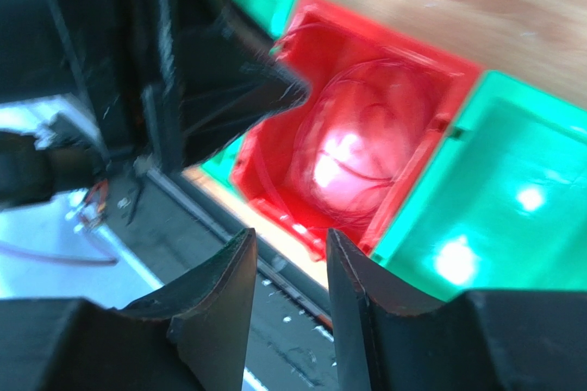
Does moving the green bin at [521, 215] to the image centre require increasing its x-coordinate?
no
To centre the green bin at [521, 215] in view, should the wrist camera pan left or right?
right
